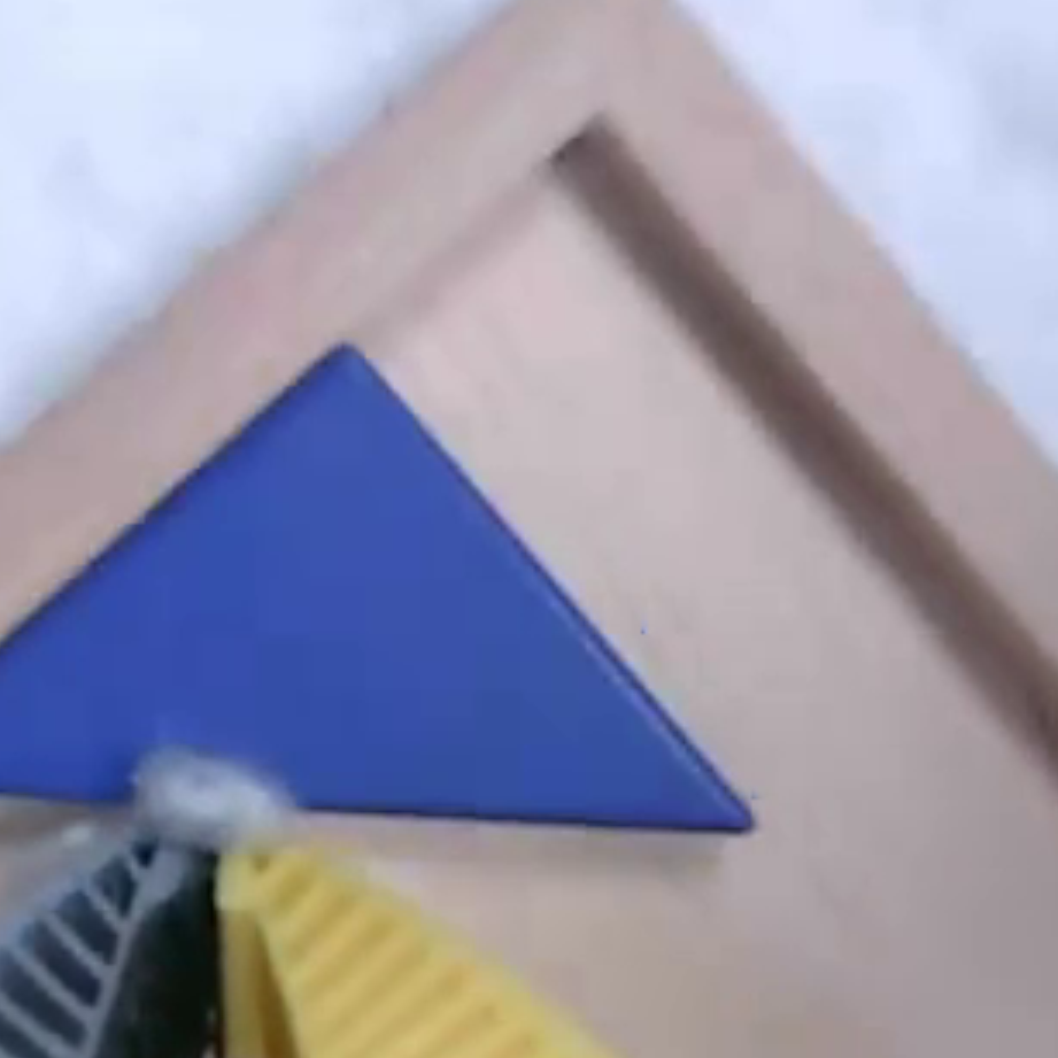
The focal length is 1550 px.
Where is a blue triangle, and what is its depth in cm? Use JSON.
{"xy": [315, 615], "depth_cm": 11.5}
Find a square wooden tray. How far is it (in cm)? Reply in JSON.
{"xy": [825, 215], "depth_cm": 11.6}
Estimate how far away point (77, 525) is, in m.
0.114
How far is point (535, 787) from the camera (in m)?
0.118
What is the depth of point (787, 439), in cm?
12.2
